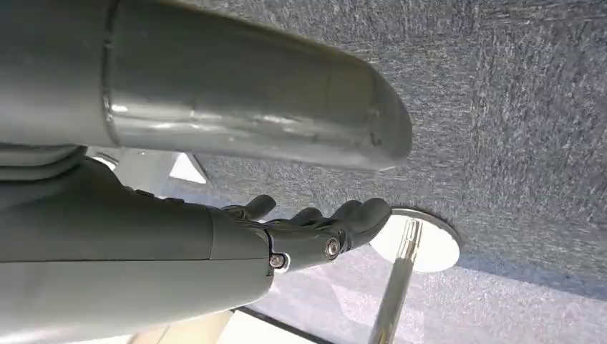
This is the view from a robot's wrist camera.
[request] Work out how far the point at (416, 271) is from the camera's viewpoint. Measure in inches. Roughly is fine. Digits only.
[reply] 46
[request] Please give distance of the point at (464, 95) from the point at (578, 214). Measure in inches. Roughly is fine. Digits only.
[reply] 17
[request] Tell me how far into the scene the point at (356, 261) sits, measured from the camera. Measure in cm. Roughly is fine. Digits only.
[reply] 133
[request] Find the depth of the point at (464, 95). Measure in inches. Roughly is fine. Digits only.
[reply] 25
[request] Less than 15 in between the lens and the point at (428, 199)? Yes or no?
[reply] no
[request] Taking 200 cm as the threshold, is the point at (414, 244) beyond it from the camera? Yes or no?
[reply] no
